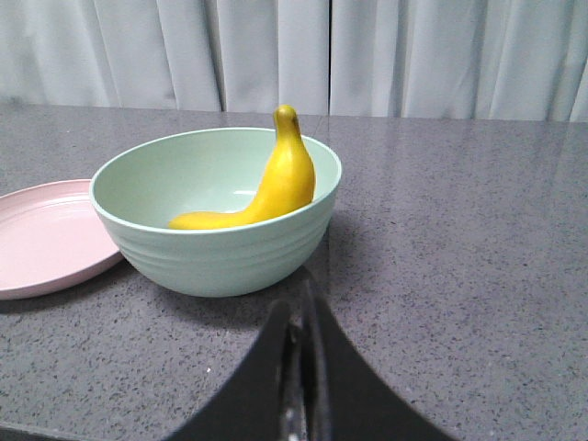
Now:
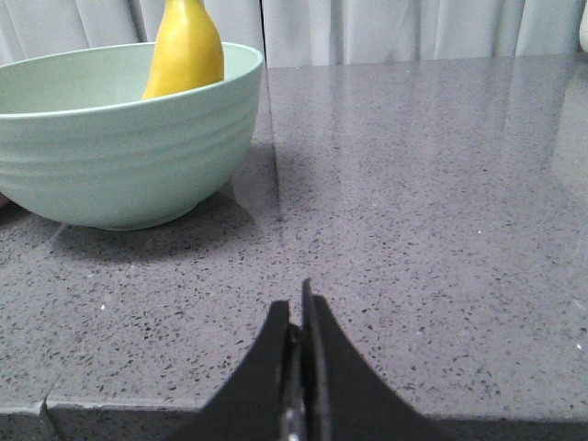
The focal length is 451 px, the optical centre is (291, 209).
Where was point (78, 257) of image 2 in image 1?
[184, 318]
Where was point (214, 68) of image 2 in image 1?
[308, 193]
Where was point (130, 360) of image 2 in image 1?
hidden
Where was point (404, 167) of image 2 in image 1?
[453, 252]
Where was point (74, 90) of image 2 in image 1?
[180, 164]
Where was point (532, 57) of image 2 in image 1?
[585, 126]
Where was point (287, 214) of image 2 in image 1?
[349, 293]
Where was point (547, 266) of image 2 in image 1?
[567, 377]
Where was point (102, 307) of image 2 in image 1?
[208, 370]
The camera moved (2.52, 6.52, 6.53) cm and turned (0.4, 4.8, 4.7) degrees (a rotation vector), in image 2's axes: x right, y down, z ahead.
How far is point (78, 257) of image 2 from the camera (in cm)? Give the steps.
In image 1: (184, 318)
Lens distortion: small
Without the rotation = (184, 318) rotated by (-0.4, -4.8, -4.7) degrees = (153, 334)
Parallax in y = 334 − 257 = 77 px
Pixels from centre = 334 − 209 = 125 px
Depth = (focal length × move down − pixels from centre × move ahead) / parallax = (451 × 6.52 − 125 × 6.53) / 77 = (2940.52 − 816.25) / 77 = 2124.27 / 77 = 27.6 cm
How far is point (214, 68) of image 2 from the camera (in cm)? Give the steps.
In image 1: (308, 193)
Lens distortion: small
Without the rotation = (308, 193) rotated by (-0.4, -4.8, -4.7) degrees = (269, 196)
Parallax in y = 196 − 68 = 128 px
Pixels from centre = 196 − 209 = -13 px
Depth = (focal length × move down − pixels from centre × move ahead) / parallax = (451 × 6.52 − (-13) × 6.53) / 128 = (2940.52 − (-84.89)) / 128 = 3025.41 / 128 = 23.6 cm
